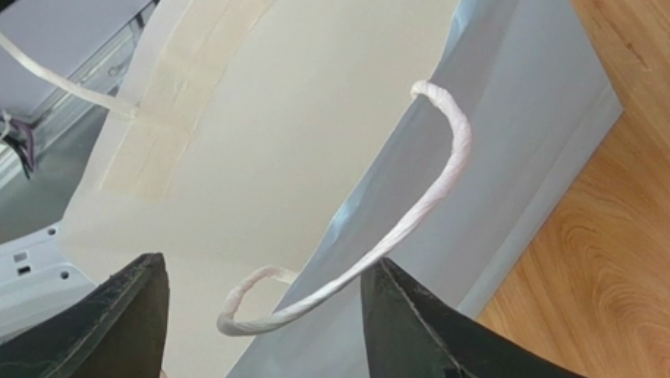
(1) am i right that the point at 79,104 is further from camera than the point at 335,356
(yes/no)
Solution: yes
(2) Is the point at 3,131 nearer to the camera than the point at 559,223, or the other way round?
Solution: the point at 559,223
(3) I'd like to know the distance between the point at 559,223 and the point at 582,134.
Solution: ~7.1 centimetres
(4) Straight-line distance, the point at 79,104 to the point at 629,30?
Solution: ~56.0 centimetres
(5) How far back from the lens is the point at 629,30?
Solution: ~43.5 centimetres
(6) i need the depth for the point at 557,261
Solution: ~43.3 centimetres
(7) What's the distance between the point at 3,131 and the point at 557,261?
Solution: ~62.9 centimetres
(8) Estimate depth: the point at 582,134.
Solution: ~39.1 centimetres
